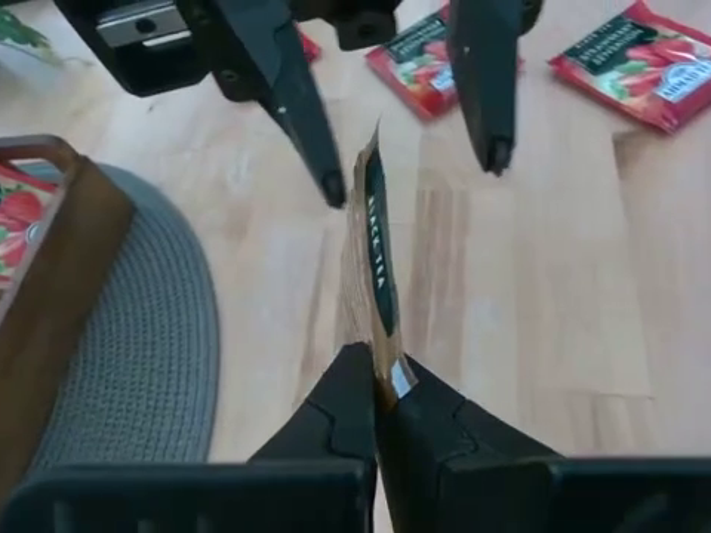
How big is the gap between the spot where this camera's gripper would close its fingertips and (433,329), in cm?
10.9

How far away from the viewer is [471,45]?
0.116 meters

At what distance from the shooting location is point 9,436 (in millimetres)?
206

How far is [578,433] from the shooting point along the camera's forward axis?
0.598ft

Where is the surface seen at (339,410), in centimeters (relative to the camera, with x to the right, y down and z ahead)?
(-0.2, 2.2, 7.1)

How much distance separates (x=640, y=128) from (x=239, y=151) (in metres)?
0.218

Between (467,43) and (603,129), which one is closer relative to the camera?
(467,43)

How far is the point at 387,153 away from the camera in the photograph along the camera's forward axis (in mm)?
270

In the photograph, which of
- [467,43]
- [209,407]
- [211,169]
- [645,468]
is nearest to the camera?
[645,468]

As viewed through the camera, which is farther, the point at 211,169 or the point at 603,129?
the point at 211,169

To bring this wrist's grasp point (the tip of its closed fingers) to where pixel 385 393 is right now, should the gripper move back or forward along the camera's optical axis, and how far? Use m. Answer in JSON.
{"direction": "back", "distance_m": 0.025}

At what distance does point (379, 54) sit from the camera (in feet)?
1.009

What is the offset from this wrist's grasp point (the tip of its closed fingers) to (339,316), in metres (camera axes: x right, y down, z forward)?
(-0.010, 0.003, 0.117)

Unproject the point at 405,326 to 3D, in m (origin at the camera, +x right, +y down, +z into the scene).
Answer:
(0.022, 0.027, 0.217)

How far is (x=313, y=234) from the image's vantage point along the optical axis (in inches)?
9.99

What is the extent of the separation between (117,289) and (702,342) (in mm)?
276

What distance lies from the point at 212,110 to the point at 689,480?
33.6 cm

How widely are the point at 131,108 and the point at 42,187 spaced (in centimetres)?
11.5

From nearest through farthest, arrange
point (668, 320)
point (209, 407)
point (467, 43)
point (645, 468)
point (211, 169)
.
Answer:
point (645, 468)
point (467, 43)
point (668, 320)
point (209, 407)
point (211, 169)

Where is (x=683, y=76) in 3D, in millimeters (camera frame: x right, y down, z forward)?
(158, -92, 243)

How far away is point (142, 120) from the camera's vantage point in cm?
33.8

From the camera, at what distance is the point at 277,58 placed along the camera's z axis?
120 millimetres

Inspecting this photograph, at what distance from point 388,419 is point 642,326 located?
0.510 ft

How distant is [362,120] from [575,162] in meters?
0.118

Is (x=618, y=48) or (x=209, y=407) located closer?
(x=209, y=407)

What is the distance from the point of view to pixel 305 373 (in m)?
0.216

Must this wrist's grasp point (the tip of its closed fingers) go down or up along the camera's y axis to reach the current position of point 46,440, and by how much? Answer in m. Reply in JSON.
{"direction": "down", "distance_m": 0.066}
